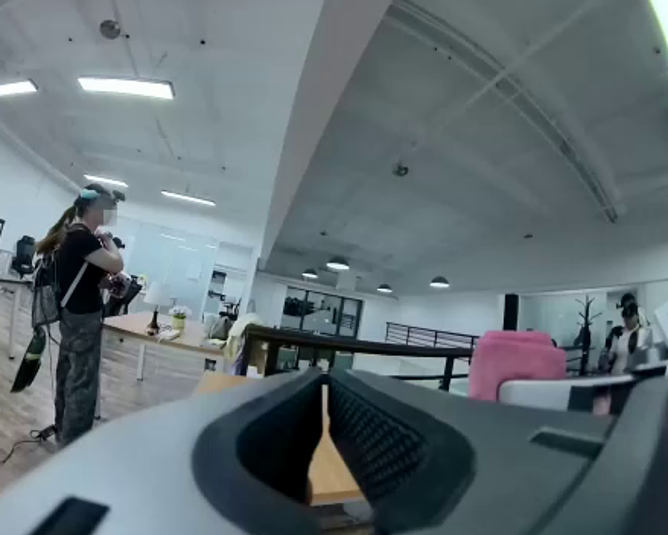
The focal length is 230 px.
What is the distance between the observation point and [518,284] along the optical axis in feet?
15.749

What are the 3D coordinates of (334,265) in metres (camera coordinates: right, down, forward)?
(0.001, -0.048, 4.962)

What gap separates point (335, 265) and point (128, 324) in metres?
4.006

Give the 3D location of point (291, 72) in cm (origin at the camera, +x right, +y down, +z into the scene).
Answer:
(-44.9, -217.3, 200.8)

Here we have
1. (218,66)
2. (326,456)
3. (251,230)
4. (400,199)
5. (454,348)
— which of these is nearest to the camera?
(326,456)

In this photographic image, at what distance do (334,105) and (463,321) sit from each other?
19.373ft

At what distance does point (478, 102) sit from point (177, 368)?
189.96 inches

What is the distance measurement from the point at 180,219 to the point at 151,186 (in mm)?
1153

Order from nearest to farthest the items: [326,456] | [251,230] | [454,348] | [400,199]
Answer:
[326,456], [454,348], [400,199], [251,230]

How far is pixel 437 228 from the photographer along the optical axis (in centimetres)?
463.6

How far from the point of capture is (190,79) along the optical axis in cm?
202.9

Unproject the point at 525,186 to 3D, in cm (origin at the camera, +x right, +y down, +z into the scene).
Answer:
(299.6, -121.4, 286.0)

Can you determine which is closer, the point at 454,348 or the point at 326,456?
the point at 326,456

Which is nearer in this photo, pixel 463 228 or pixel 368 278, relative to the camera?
pixel 463 228

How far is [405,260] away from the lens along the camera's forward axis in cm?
611.8

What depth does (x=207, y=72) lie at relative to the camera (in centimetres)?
195.5

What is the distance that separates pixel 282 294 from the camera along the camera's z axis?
5.656 m

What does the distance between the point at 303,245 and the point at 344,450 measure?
5.772m

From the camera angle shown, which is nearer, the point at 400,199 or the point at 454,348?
the point at 454,348

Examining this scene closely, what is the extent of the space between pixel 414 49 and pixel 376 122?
1001 mm

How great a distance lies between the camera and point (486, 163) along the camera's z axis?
2.695 m

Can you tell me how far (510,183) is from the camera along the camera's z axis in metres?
2.903

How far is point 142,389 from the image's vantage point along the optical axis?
1727 millimetres
